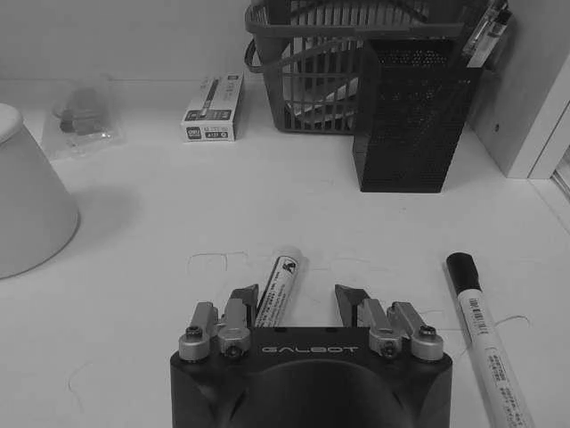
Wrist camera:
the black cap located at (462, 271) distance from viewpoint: 22.7 centimeters
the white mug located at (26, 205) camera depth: 23.3 centimeters
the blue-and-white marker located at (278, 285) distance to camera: 21.7 centimeters
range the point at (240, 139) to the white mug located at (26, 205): 21.7 centimeters
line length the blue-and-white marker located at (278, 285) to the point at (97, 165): 25.5 centimeters
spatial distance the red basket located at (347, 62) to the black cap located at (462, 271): 21.6 centimeters
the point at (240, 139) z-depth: 39.0 centimeters
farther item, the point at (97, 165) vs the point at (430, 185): the point at (97, 165)
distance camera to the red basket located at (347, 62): 32.9 centimeters
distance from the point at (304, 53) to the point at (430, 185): 16.2 centimeters
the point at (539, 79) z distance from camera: 28.4 centimeters
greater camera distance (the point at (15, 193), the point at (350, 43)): the point at (350, 43)
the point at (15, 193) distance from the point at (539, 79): 40.3 centimeters
